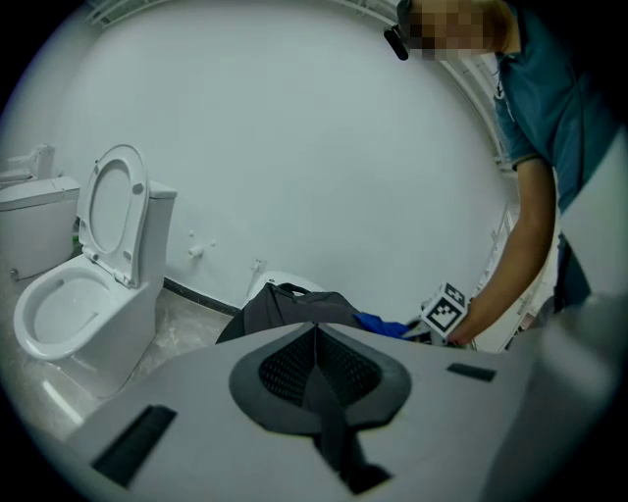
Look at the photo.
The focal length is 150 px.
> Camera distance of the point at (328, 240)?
Roughly 84.8 centimeters
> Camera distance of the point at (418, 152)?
Roughly 75.4 centimeters
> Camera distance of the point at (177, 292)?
Roughly 78.0 centimeters
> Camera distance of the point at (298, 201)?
Roughly 76.1 centimeters
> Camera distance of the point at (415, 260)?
Roughly 98.5 centimeters
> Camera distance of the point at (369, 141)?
Roughly 70.5 centimeters
